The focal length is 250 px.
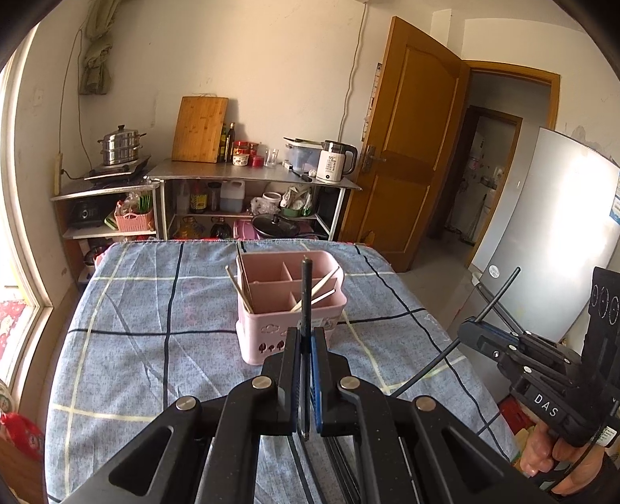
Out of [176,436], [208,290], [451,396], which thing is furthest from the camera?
[208,290]

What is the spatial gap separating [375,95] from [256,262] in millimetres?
1412

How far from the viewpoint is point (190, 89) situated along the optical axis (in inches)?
46.36

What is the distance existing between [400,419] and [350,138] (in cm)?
189.7

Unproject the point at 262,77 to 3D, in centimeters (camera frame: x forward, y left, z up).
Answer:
(129.0, 30.1, 115.3)

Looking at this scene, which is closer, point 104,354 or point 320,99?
point 104,354

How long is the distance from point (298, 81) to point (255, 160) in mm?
640

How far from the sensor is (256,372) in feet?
1.077

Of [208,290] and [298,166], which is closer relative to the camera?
[208,290]

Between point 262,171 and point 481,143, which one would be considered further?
point 481,143

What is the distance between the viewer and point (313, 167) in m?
1.484

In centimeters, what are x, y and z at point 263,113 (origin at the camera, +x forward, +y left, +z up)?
(143.2, 30.1, 92.7)

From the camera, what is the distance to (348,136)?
1690 millimetres

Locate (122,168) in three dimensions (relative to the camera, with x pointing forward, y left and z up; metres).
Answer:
(0.930, 0.953, 0.454)

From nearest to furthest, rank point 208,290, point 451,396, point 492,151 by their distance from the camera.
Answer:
point 451,396, point 208,290, point 492,151

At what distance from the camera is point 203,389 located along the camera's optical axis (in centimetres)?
27.9

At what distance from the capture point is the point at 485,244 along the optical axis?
2.356 metres

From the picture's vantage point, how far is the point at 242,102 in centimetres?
134.7

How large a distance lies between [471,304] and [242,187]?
4.839 feet

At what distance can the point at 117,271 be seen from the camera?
431 mm

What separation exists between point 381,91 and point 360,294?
1315mm

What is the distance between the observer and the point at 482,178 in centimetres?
300.9

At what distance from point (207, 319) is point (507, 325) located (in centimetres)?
106.7
